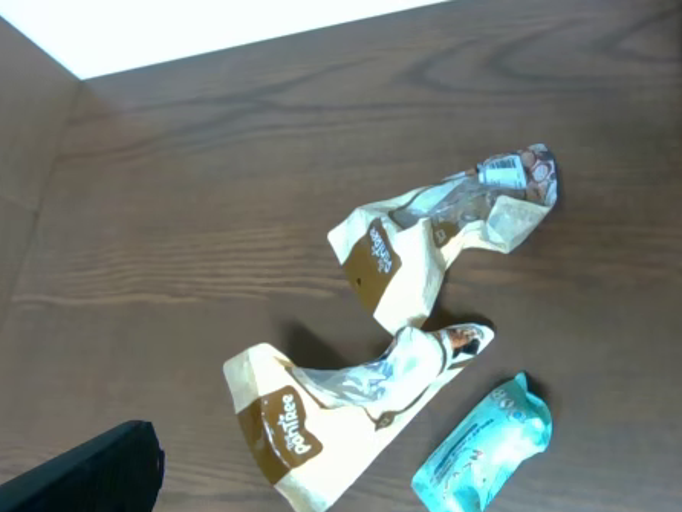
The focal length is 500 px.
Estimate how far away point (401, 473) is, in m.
0.413
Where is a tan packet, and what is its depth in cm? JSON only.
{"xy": [399, 239], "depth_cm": 41.9}
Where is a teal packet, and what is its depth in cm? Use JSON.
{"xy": [502, 434], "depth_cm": 35.2}
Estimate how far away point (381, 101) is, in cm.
54.7
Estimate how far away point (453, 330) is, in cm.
40.5
